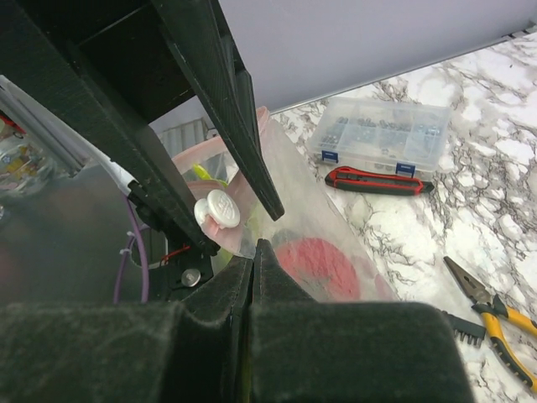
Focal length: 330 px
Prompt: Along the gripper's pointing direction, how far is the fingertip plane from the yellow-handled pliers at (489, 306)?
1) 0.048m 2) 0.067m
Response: 2

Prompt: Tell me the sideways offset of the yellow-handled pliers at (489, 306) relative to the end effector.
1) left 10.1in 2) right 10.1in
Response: 2

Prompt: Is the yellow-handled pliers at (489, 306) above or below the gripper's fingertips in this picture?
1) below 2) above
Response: 1

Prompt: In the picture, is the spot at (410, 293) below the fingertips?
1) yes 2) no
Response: 1

